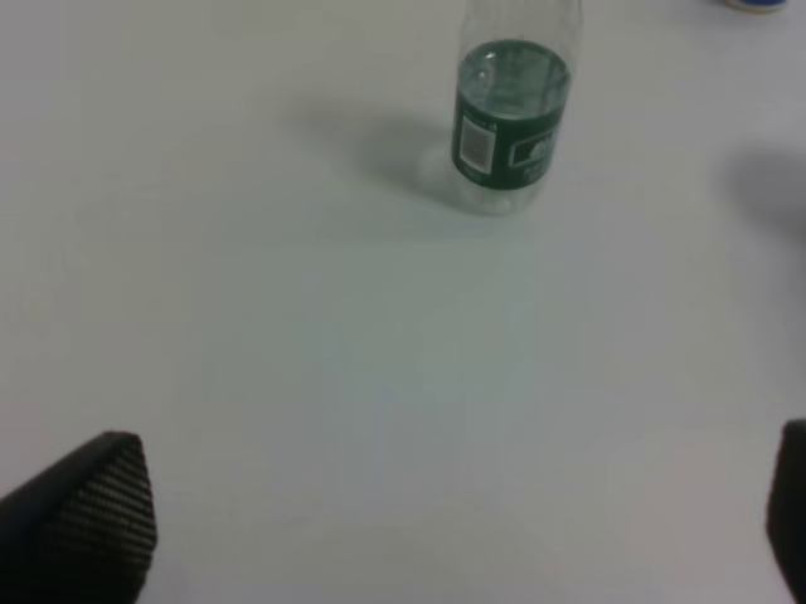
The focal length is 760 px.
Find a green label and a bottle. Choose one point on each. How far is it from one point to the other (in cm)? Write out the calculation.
Green label: pixel (501, 151), depth: about 35.6 cm
Bottle: pixel (519, 43), depth: about 32.5 cm
Difference in the image plane: about 3.9 cm
Depth difference = 35.6 - 32.5 = 3.1 cm
Distance = sqrt(difference in the image plane^2 + depth difference^2) = sqrt(3.9^2 + 3.1^2) = 5.0 cm
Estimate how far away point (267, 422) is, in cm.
33.1
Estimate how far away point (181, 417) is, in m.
0.33
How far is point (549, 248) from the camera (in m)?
0.39
